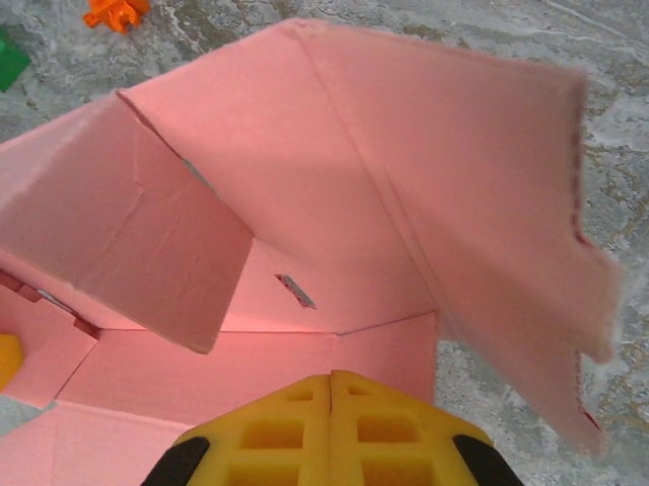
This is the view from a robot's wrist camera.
**Question:** Distance of pixel (71, 24) relative to pixel (581, 69)?
[A] 172 millimeters
[B] 334 millimeters
**Answer:** [B] 334 millimeters

**Question:** farther from camera: pixel (482, 397) or pixel (162, 207)?
[A] pixel (482, 397)
[B] pixel (162, 207)
**Answer:** [A] pixel (482, 397)

**Question:** Which of these two is further from the camera: pixel (513, 458), pixel (71, 24)?
[A] pixel (71, 24)
[B] pixel (513, 458)
**Answer:** [A] pixel (71, 24)

**Question:** Estimate the camera's range to pixel (581, 69).
[A] 209 millimeters
[B] 99 millimeters
**Answer:** [A] 209 millimeters

